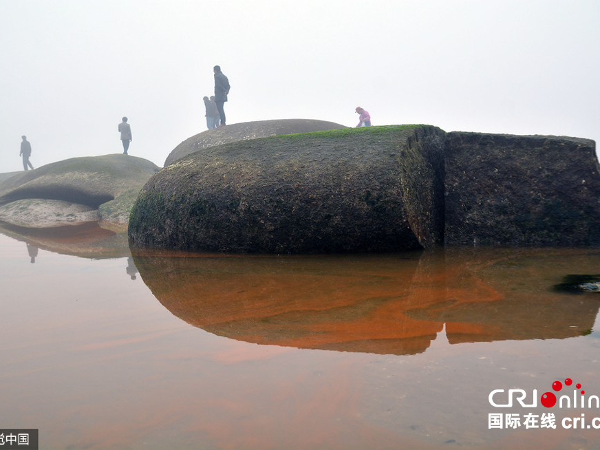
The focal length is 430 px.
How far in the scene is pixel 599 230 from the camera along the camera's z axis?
412 cm

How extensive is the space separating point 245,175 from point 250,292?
1.72 meters

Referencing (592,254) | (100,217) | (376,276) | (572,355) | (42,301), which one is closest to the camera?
(572,355)

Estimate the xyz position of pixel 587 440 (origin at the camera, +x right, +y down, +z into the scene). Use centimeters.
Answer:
(75, 56, 112)

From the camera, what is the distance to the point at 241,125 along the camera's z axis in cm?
1121

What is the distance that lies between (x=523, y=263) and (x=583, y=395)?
215 centimetres

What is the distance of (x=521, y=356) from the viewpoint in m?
1.58

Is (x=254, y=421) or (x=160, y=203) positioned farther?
(x=160, y=203)

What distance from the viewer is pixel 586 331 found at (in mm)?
1815

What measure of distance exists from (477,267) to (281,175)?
1.86 m

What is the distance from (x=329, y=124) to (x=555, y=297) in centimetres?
972

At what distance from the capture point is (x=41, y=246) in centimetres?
506

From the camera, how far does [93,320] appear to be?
211 centimetres

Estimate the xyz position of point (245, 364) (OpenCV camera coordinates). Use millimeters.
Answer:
(-204, 517, 1579)

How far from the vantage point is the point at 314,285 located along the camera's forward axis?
2726 millimetres

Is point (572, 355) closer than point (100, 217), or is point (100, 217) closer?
point (572, 355)

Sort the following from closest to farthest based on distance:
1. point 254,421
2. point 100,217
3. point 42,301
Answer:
point 254,421
point 42,301
point 100,217

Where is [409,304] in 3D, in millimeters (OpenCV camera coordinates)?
(581, 423, 2277)

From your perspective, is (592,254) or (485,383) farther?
(592,254)

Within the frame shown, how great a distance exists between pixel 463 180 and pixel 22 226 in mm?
7865

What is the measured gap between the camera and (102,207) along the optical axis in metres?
8.86

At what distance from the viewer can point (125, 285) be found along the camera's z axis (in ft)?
9.50

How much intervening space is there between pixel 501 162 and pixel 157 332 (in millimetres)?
3801
